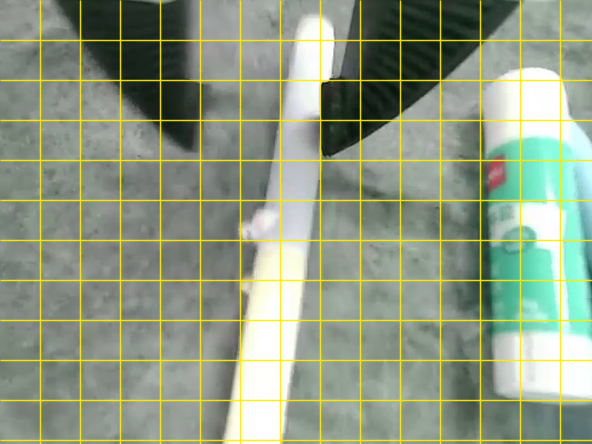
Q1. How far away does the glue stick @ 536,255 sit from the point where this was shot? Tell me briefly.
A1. It's about 11 cm away.

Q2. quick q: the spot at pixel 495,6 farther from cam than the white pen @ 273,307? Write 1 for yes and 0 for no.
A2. 0

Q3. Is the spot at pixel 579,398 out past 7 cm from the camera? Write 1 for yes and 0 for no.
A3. 1

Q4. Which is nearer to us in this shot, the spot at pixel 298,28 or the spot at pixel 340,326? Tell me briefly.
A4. That would be the spot at pixel 340,326.

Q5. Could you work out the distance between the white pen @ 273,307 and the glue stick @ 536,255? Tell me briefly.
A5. Roughly 6 cm.

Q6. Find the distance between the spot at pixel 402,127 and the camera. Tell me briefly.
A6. The depth is 14 cm.

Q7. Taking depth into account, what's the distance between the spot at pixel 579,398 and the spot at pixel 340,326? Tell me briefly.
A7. Around 5 cm.

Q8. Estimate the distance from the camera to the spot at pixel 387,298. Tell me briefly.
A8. It's 12 cm away.

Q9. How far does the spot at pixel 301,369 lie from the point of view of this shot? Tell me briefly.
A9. Depth: 11 cm.

